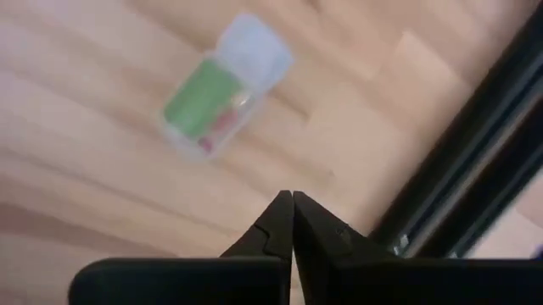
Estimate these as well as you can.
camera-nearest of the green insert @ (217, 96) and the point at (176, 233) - The green insert @ (217, 96).
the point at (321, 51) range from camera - 14.8 cm.
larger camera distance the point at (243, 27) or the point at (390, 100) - The point at (390, 100).
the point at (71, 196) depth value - 14.3 cm.
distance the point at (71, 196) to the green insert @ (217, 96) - 9.3 cm.
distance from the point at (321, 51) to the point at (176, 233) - 13.4 cm.
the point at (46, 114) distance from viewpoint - 12.7 cm.
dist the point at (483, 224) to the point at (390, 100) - 13.2 cm.
